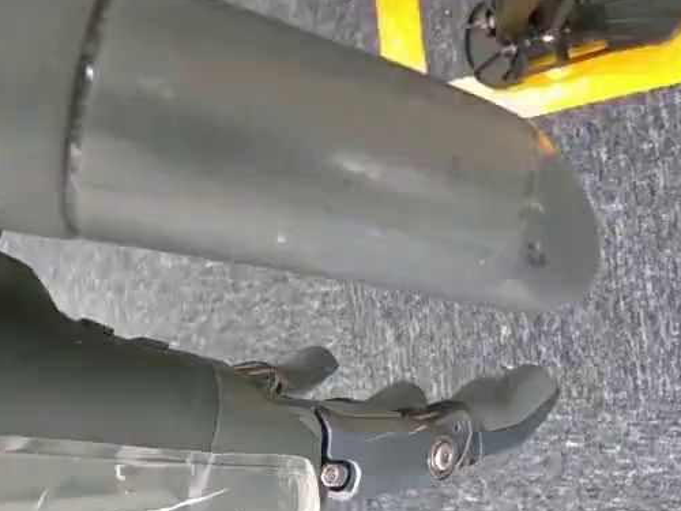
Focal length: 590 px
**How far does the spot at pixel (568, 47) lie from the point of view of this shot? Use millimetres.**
592

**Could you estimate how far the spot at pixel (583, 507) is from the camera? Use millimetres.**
634

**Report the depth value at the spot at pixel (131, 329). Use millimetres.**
1136

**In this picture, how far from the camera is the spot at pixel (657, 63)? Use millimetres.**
556

